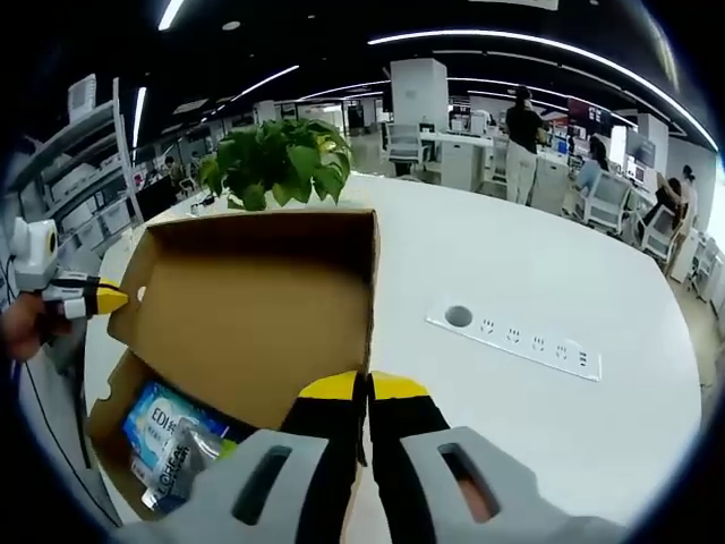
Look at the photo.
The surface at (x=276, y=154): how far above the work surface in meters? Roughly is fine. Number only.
0.21

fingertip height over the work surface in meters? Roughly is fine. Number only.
0.13

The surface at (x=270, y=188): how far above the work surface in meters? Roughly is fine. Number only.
0.14

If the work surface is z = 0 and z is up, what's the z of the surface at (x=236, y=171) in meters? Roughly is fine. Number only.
0.19

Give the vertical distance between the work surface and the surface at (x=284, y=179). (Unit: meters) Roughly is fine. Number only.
0.15

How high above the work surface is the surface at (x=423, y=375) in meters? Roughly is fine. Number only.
0.00

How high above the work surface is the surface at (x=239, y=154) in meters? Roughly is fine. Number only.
0.23

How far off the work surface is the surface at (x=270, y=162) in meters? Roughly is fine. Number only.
0.19

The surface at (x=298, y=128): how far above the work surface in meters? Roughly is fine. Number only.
0.25

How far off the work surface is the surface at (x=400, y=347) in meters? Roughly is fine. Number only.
0.00

